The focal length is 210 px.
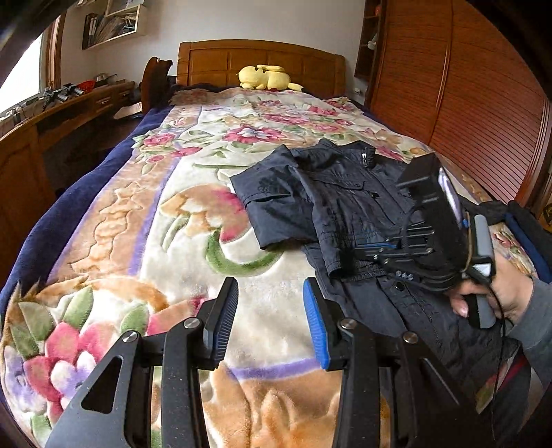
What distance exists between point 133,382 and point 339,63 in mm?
2220

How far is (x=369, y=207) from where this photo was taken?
36.6cm

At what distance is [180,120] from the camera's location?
767mm

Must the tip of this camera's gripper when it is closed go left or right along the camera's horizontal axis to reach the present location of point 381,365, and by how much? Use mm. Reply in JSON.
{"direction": "right", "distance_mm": 41}

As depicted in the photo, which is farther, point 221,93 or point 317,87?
point 317,87

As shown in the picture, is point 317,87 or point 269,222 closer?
point 269,222

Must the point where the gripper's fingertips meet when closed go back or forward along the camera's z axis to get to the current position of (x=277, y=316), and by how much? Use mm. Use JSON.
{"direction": "forward", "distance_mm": 84}

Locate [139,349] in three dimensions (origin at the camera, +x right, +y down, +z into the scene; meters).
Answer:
(-0.048, 0.044, 0.058)

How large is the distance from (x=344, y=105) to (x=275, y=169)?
4.787 ft

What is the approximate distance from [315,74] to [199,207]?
1.818 metres

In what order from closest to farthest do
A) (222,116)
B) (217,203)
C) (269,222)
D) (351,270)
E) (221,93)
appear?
(351,270) → (269,222) → (217,203) → (222,116) → (221,93)

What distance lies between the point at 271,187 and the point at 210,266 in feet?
0.538

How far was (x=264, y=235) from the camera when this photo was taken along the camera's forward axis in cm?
28.3

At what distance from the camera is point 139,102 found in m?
1.027

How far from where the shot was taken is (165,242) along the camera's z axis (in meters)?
0.276

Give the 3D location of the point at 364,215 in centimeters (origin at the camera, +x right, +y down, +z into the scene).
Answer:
(15.9, -2.6, 33.9)

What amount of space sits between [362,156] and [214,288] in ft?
1.694

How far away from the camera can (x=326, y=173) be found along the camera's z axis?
44.0 cm

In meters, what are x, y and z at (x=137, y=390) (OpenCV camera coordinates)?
(-0.042, 0.051, 0.043)

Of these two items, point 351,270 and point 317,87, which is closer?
point 351,270

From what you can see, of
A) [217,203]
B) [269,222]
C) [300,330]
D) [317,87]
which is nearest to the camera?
[300,330]

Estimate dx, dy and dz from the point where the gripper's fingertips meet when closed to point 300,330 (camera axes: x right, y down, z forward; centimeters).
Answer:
(3.1, 6.9, 7.3)

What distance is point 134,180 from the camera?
0.397 m

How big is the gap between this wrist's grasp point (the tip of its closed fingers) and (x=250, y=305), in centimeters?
10.5

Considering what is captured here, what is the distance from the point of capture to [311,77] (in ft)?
4.837

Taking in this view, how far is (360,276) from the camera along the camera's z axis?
248 mm

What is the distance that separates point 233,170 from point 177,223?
0.192 m
